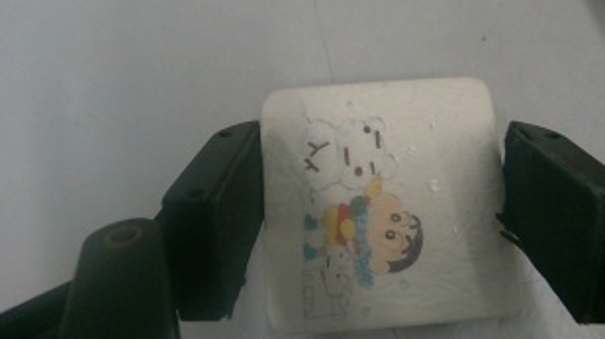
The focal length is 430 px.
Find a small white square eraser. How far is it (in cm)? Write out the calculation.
Pixel: (390, 255)
Edges: (377, 82), (395, 327)
Apparent span = √((395 - 377)² + (327 - 82)²) = 246 px
Real span ≈ 5.0 cm
Depth = focal length · real span / apparent span = 430 · 5.0 / 246 = 8.7 cm
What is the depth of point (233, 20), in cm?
12.9
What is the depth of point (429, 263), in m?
0.085
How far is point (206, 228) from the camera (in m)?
0.066
